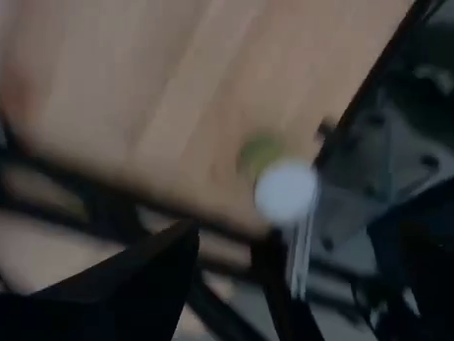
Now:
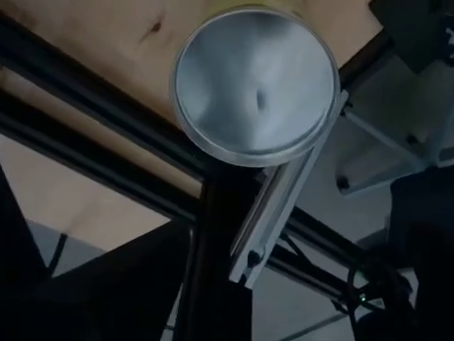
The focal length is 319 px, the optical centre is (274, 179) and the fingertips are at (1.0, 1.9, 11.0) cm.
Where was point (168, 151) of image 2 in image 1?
[226, 234]
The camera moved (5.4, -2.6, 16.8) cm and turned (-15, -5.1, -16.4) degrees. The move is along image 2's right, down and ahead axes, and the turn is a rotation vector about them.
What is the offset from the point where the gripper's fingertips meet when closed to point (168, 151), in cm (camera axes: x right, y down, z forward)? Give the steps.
Match in image 1: (226, 234)
Lens distortion: small
Without the rotation = (226, 234) rotated by (15, 5.1, 16.4) degrees = (253, 139)
Disparity in x = 253 - 168 = 85 px
Pixels from centre = 253 - 274 = -21 px
Depth = (focal length · move right - pixels from centre · move ahead) / disparity = (319 · 5.4 - (-21) · 16.8) / 85 = (1722.6 - (-352.8)) / 85 = 2075.4 / 85 = 24.4 cm
Right of the camera = (x - centre x) · depth / focal length = (168 - 274) · 24.4 / 319 = -8.1 cm
Down from the camera = (y - centre y) · depth / focal length = (151 - 179) · 24.4 / 319 = -2.1 cm
Offset = (right, down, depth) - fingertips = (-8.1, -2.1, 24.4) - (1.0, 1.9, 11.0) = (-9.1, -4.0, 13.4) cm
Between the fingers? no
